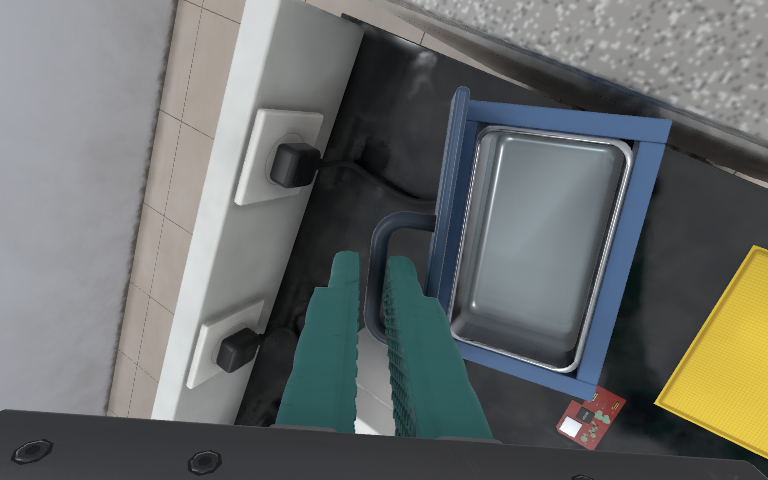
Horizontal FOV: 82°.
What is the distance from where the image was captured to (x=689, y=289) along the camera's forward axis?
1.139 feet

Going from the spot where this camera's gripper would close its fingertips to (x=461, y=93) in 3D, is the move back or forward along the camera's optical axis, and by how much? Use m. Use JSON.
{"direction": "back", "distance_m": 0.040}

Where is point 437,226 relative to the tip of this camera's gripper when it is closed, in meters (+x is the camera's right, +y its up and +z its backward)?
(0.028, 0.023, 0.025)

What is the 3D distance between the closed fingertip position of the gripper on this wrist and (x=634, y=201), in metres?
0.158

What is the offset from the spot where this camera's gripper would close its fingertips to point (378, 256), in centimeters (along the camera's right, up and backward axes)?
(0.3, 1.0, 0.4)

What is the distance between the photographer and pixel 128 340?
82.24 inches

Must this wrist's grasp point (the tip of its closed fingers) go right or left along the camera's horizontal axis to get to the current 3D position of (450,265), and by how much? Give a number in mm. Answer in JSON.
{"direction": "right", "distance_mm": 52}

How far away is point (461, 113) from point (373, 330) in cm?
10.8

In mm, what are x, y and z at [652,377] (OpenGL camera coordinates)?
(224, -115, -372)

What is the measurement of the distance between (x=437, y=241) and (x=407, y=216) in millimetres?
21

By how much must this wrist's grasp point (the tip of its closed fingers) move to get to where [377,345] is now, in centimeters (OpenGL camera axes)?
(-0.1, -9.2, -25.4)

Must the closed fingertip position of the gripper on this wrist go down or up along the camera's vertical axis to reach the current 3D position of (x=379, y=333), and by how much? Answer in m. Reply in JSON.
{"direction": "down", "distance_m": 0.027}

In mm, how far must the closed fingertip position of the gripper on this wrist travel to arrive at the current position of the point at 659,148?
172

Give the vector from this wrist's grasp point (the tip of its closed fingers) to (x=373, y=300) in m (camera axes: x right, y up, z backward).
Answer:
(0.001, -0.011, -0.002)

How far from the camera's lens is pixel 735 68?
24.6 cm

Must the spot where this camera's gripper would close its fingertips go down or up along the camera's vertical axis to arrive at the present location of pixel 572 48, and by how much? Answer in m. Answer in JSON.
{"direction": "up", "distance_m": 0.137}

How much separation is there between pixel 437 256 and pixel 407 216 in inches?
0.96

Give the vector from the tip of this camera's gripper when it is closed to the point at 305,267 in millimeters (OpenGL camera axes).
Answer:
(-84, -14, -303)

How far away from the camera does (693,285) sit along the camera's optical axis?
345 millimetres

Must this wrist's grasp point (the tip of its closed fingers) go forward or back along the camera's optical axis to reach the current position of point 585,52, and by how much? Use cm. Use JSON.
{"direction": "forward", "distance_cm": 6.8}
